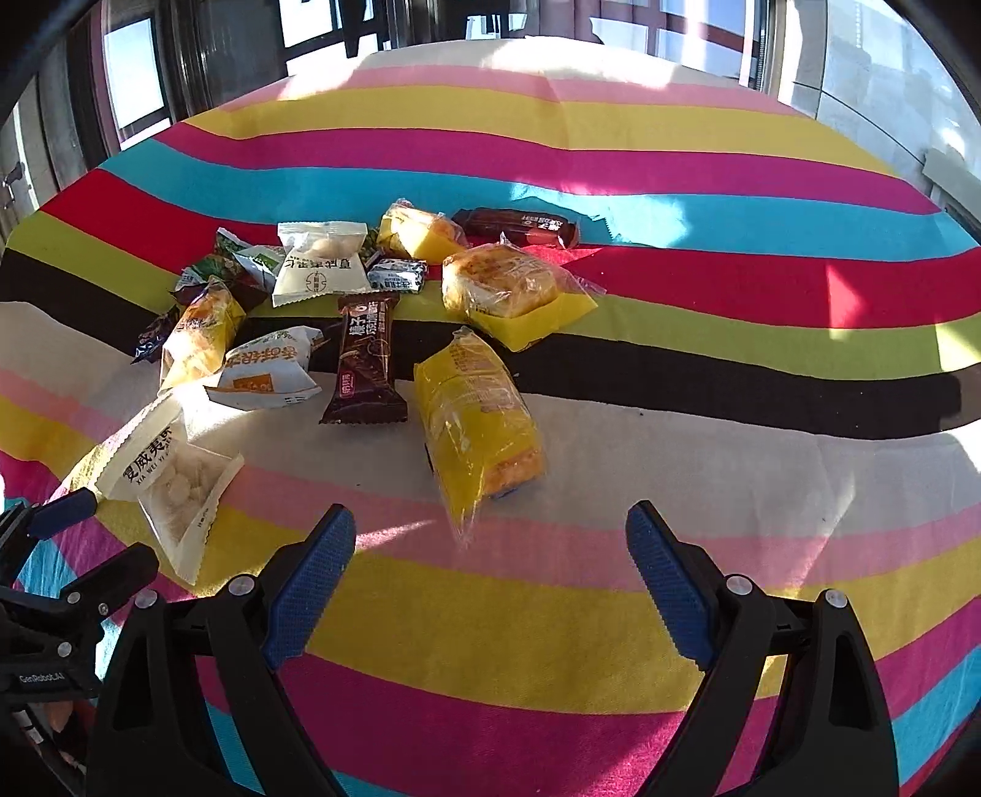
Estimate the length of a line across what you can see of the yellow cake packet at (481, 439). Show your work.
Real span ≈ 5.7 cm
Edge pixels: (448, 344), (501, 494)
Apparent span = √((501 − 448)² + (494 − 344)²) = 159 px
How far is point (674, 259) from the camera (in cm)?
24.0
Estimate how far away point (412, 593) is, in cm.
11.7
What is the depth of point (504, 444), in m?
0.113
